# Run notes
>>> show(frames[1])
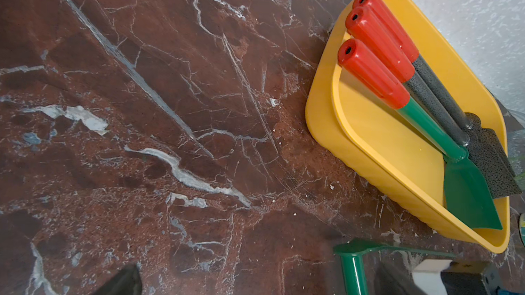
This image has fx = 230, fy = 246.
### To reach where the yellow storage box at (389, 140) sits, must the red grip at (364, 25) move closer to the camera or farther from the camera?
farther

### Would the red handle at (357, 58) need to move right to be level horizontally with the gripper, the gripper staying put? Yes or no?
no

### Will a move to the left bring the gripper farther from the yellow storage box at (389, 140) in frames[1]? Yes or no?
yes

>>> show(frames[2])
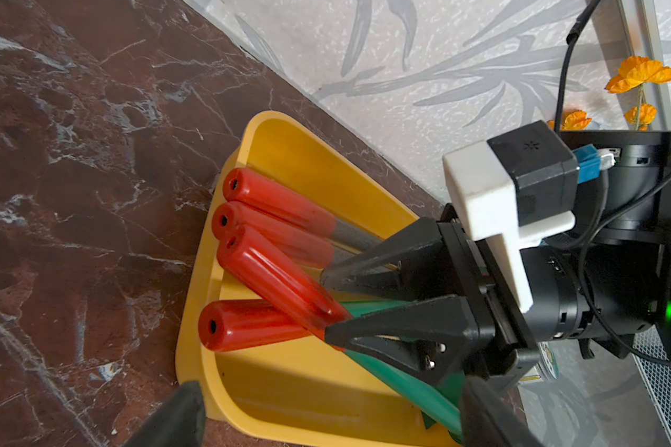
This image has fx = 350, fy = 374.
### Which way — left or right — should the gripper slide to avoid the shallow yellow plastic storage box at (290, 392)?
right

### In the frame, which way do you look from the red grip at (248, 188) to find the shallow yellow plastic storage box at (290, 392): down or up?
down

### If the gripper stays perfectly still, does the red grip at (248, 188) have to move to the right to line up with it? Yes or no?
yes

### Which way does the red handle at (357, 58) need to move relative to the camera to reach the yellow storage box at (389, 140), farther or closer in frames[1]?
farther

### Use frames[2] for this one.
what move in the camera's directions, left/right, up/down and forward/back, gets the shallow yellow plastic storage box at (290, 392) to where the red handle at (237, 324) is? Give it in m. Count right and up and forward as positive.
[-0.014, +0.096, -0.121]

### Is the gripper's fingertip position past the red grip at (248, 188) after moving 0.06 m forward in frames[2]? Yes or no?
no

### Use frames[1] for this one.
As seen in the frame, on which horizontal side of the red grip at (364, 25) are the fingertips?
left

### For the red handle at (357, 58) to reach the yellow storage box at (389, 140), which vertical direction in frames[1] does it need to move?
down

